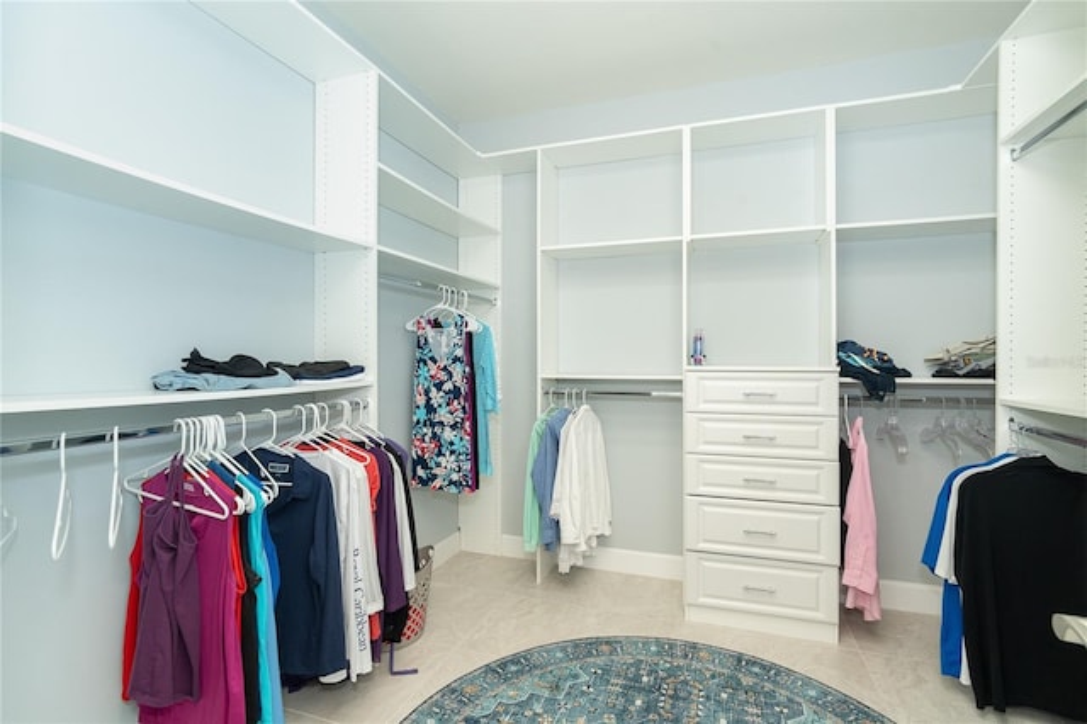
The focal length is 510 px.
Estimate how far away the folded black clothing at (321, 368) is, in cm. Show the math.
Opposite edges: (269, 367), (363, 365)
Real span ≈ 35.7 cm
Span in pixels = √((363 - 269)² + (367 - 365)²) = 94 px
Depth = focal length × real span / span in pixels = 510 × 35.7 / 94 = 193.7 cm
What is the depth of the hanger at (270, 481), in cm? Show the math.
Opposite edges: (265, 410), (269, 504)
Real span ≈ 30.8 cm
Span in pixels = √((269 - 265)² + (504 - 410)²) = 94 px
Depth = focal length × real span / span in pixels = 510 × 30.8 / 94 = 167.1 cm
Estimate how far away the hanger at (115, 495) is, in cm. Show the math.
Opposite edges: (118, 427), (114, 548)
Real span ≈ 32.3 cm
Span in pixels = √((118 - 114)² + (548 - 427)²) = 121 px
Depth = focal length × real span / span in pixels = 510 × 32.3 / 121 = 136.1 cm
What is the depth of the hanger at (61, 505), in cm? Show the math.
Opposite edges: (66, 433), (57, 560)
Real span ≈ 35.3 cm
Span in pixels = √((66 - 57)² + (560 - 433)²) = 127 px
Depth = focal length × real span / span in pixels = 510 × 35.3 / 127 = 141.8 cm
